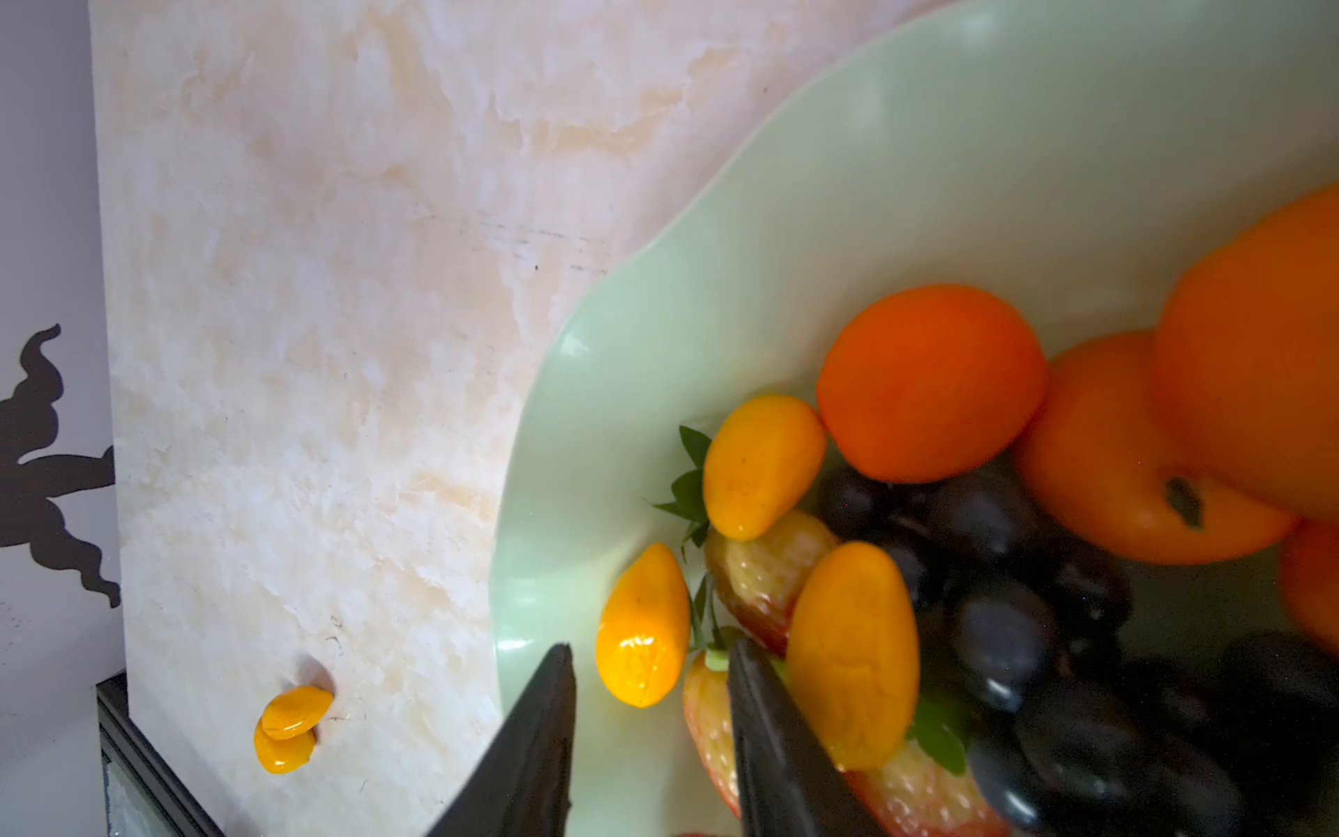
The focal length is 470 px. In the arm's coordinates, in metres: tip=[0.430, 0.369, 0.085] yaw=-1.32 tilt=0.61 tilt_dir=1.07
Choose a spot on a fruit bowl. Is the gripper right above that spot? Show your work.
Fruit bowl: pixel (942, 145)
Spot straight below the gripper: (679, 624)
Error right in the picture ≈ 0.050 m
Error up in the picture ≈ 0.088 m
Picture right, in the arm's axes = (cos(yaw), sin(yaw)) = (cos(-1.32), sin(-1.32)) = (0.248, -0.969)
Picture up, in the arm's axes = (-sin(yaw), cos(yaw)) = (0.969, 0.248)
Move = error right × picture right + error up × picture up = 0.050 × (0.248, -0.969) + 0.088 × (0.969, 0.248) = (0.098, -0.027) m
Goal = tip + move = (0.430, 0.369) + (0.098, -0.027) = (0.528, 0.342) m
Length of the move = √(0.098² + (-0.027)²) = 0.102 m
Lined up (within 0.02 m)? 0.102 ≥ 0.02, so no
